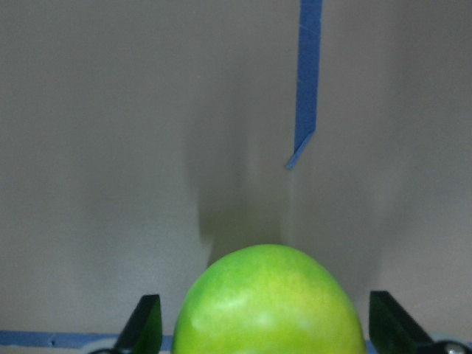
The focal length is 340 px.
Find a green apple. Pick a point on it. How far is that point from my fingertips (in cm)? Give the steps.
Where the fingertips would meet: at (262, 300), depth ≈ 16.0 cm
Green apple: at (266, 299), depth ≈ 13.4 cm
Ahead = object depth − fingertip depth = 13.4 − 16.0 = -2.6 cm
Right of the fingertips ≈ 0.0 cm
Down from the fingertips ≈ -1.0 cm
Straight-line distance = √(ahead² + right² + down²) = √((-2.6)² + 0.0² + (-1.0)²) = 2.8 cm
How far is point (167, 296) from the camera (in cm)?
18.4
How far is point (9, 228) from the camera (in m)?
0.18
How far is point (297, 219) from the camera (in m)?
0.17
